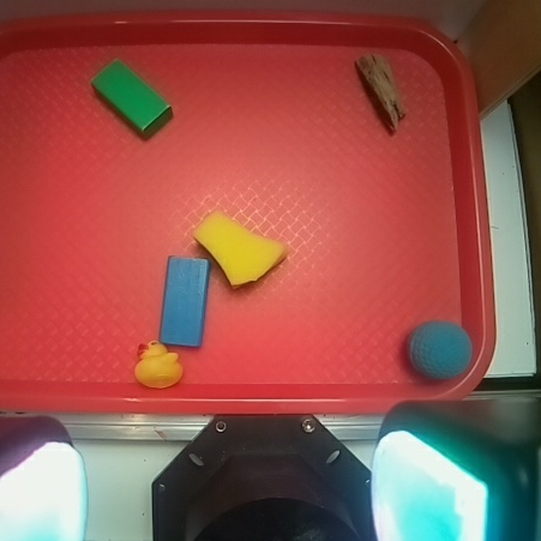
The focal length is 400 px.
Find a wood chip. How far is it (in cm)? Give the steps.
Location: (382, 91)
Opposite edges: (367, 55), (399, 122)
Span in the image = √((399 − 367)² + (122 − 55)²) = 74 px
Actual span ≈ 6.0 cm
Distance from the camera = focal length × actual span / span in the image = 400 × 6.0 / 74 = 32.4 cm
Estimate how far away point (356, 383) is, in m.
0.29
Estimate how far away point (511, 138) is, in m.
0.32
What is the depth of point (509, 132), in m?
0.32
